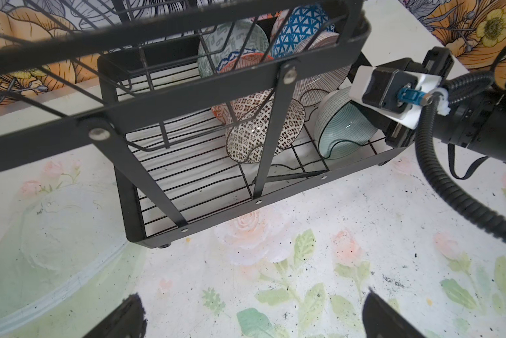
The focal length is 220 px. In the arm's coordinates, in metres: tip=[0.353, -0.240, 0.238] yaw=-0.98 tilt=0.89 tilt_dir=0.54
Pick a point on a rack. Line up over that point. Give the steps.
Rack: pixel (170, 98)
Going straight down, the gripper lands at: (243, 296)
Error right in the picture ≈ -0.040 m
Error up in the picture ≈ 0.084 m
Picture right, in the arm's axes = (cos(yaw), sin(yaw)) = (cos(-0.98), sin(-0.98)) = (0.557, -0.830)
Picture up, in the arm's axes = (-sin(yaw), cos(yaw)) = (0.830, 0.557)
Move = error right × picture right + error up × picture up = -0.040 × (0.557, -0.830) + 0.084 × (0.830, 0.557) = (0.047, 0.080) m
Target = tip + move = (0.353, -0.240) + (0.047, 0.080) = (0.400, -0.160) m
Distance to move = √(0.047² + 0.080²) = 0.093 m
Lined up already (within 0.02 m)? 0.093 ≥ 0.02, so no
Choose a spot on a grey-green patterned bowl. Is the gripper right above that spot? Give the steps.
Grey-green patterned bowl: pixel (345, 130)
Going straight down, the gripper lands at: (243, 296)
Error right in the picture ≈ 0.158 m
Error up in the picture ≈ 0.218 m
Picture right, in the arm's axes = (cos(yaw), sin(yaw)) = (cos(-0.98), sin(-0.98)) = (0.557, -0.830)
Picture up, in the arm's axes = (-sin(yaw), cos(yaw)) = (0.830, 0.557)
Move = error right × picture right + error up × picture up = 0.158 × (0.557, -0.830) + 0.218 × (0.830, 0.557) = (0.269, -0.010) m
Target = tip + move = (0.353, -0.240) + (0.269, -0.010) = (0.622, -0.250) m
Distance to move = √(0.269² + (-0.010)²) = 0.269 m
Lined up (within 0.02 m)? 0.269 ≥ 0.02, so no
